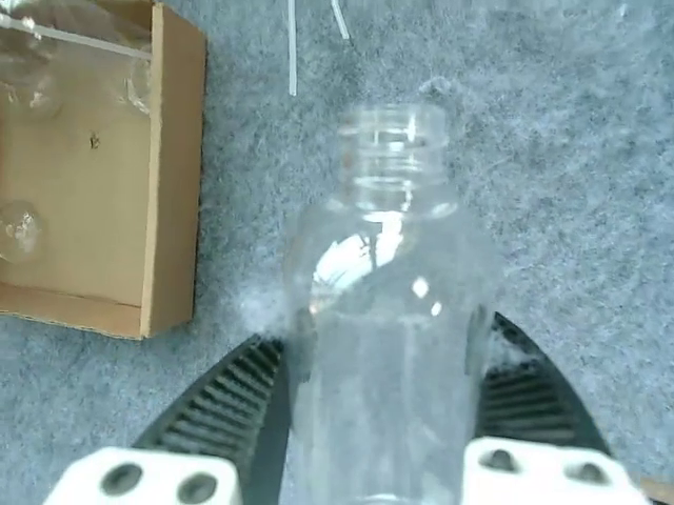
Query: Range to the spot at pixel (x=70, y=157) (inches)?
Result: 10.8 inches or so.
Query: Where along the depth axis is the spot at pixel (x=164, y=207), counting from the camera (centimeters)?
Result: 22.3 centimeters from the camera.
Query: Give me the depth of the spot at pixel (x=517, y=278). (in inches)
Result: 8.6 inches from the camera.
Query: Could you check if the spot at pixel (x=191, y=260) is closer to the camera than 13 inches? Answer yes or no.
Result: yes
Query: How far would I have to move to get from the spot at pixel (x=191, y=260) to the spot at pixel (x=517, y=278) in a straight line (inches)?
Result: The distance is about 6.5 inches.
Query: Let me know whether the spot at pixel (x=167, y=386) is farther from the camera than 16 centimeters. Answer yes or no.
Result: yes
